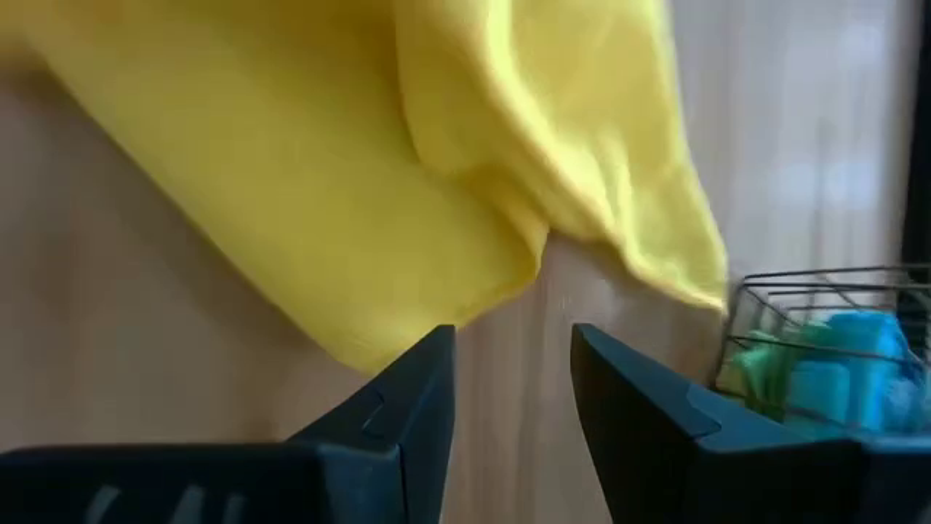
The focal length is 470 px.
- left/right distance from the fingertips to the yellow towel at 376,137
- About 4.0 centimetres left, I think.
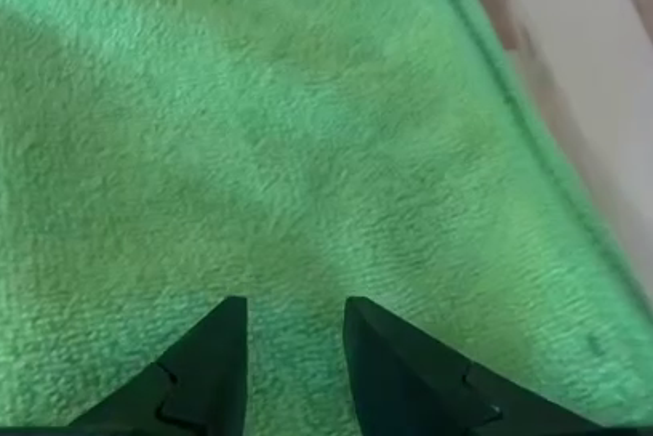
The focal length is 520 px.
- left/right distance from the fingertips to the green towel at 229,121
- About 1.8 centimetres left, I think.
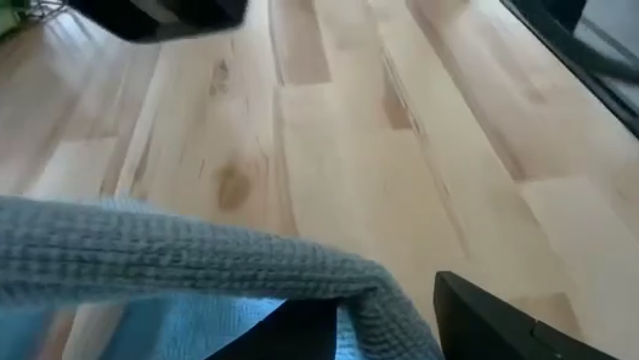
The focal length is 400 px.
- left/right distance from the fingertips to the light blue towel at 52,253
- About 5.7 centimetres left, I think.
